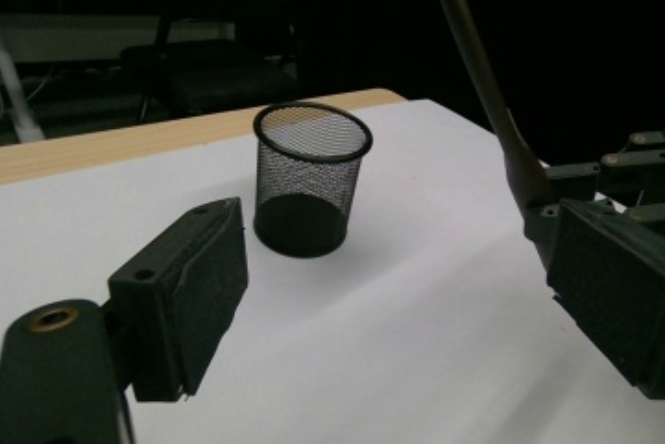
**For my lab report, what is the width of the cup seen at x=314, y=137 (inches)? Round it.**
It measures about 3 in.

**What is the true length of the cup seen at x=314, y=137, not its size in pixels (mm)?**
It measures roughly 128 mm.

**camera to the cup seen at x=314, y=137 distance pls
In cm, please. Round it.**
The camera is 34 cm from the cup seen at x=314, y=137.

